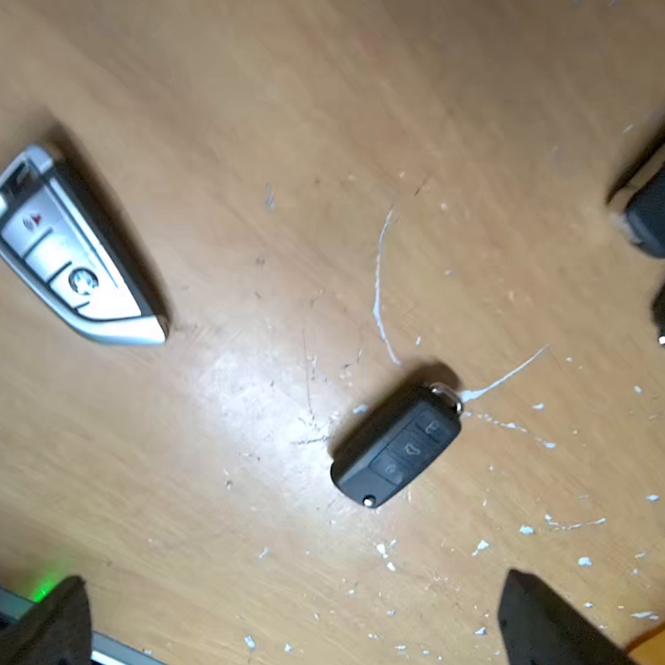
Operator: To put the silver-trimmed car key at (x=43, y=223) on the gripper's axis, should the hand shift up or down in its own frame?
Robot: up
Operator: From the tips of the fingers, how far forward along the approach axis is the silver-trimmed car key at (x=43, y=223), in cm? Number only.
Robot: 9.7
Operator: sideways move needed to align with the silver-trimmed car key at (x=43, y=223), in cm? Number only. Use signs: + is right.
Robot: -8.9
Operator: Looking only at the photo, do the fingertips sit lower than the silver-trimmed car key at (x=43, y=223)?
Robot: yes
